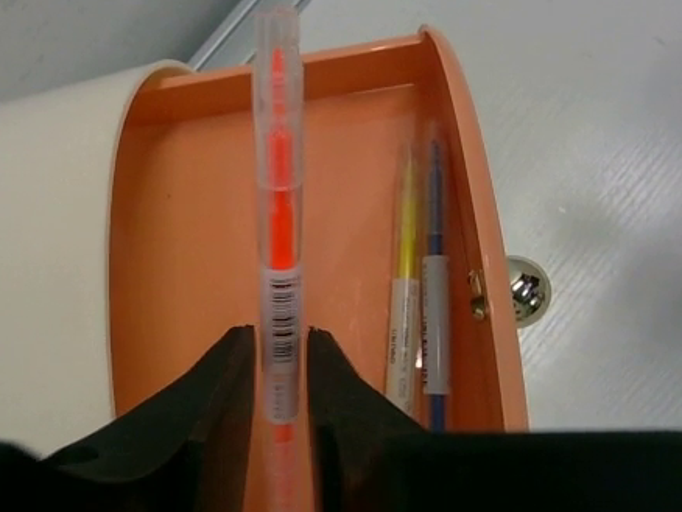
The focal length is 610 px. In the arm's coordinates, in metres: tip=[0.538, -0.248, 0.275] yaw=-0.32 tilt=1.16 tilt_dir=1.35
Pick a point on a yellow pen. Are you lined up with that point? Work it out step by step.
Yellow pen: pixel (405, 266)
Spot straight below the gripper: (277, 343)
Gap right in the image ≈ 0.028 m
Gap up in the image ≈ 0.036 m
Image right, in the arm's axes = (cos(yaw), sin(yaw)) = (cos(-0.32), sin(-0.32)) = (0.949, -0.315)
Image up, in the arm's axes = (-sin(yaw), cos(yaw)) = (0.315, 0.949)
Move = gap right × image right + gap up × image up = 0.028 × (0.949, -0.315) + 0.036 × (0.315, 0.949) = (0.038, 0.025) m
Goal = tip + move = (0.538, -0.248) + (0.038, 0.025) = (0.576, -0.223) m
Distance to move = √(0.038² + 0.025²) = 0.045 m
Lined up (within 0.02 m)? 0.045 ≥ 0.02, so no
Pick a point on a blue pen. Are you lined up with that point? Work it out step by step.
Blue pen: pixel (435, 298)
Spot straight below the gripper: (277, 343)
Gap right in the image ≈ 0.037 m
Gap up in the image ≈ 0.024 m
Image right, in the arm's axes = (cos(yaw), sin(yaw)) = (cos(-0.32), sin(-0.32)) = (0.949, -0.315)
Image up, in the arm's axes = (-sin(yaw), cos(yaw)) = (0.315, 0.949)
Move = gap right × image right + gap up × image up = 0.037 × (0.949, -0.315) + 0.024 × (0.315, 0.949) = (0.043, 0.011) m
Goal = tip + move = (0.538, -0.248) + (0.043, 0.011) = (0.581, -0.237) m
Distance to move = √(0.043² + 0.011²) = 0.044 m
Lined up (within 0.02 m)? 0.044 ≥ 0.02, so no
